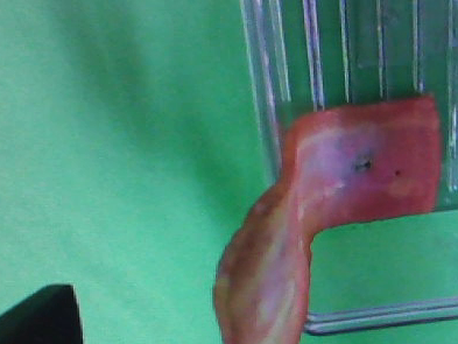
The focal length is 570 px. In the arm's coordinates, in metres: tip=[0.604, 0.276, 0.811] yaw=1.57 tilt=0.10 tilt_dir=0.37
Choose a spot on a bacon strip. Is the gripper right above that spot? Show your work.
Bacon strip: at (325, 220)
Going straight down, the gripper lands at: (289, 282)
Error right in the image ≈ 0.016 m
Error up in the image ≈ -0.018 m (measured in the arm's xy plane; from this camera angle, the point appears above the landing spot)
Image right, in the arm's axes = (cos(yaw), sin(yaw)) = (cos(1.57), sin(1.57)) = (0.001, 1.000)
Image up, in the arm's axes = (-sin(yaw), cos(yaw)) = (-1.000, 0.001)
Move = error right · image right + error up · image up = 0.016 · (0.001, 1.000) + (-0.018) · (-1.000, 0.001) = (0.018, 0.016) m
Target = tip + move = (0.604, 0.276) + (0.018, 0.016) = (0.622, 0.292) m
Length of the move = √(0.018² + 0.016²) = 0.024 m
Lined up (within 0.02 m)? 0.024 ≥ 0.02, so no
